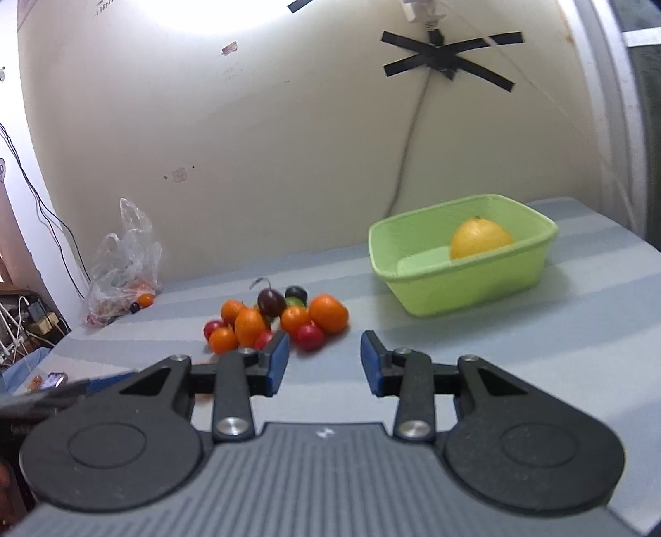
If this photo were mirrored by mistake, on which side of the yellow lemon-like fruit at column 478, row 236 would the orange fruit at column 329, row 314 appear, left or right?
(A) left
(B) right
B
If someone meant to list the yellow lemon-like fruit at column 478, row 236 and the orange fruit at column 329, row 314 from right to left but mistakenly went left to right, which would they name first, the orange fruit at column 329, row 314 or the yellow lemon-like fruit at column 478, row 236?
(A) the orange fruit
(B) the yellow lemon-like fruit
A
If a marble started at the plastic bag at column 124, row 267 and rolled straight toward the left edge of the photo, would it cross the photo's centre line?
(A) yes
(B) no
B
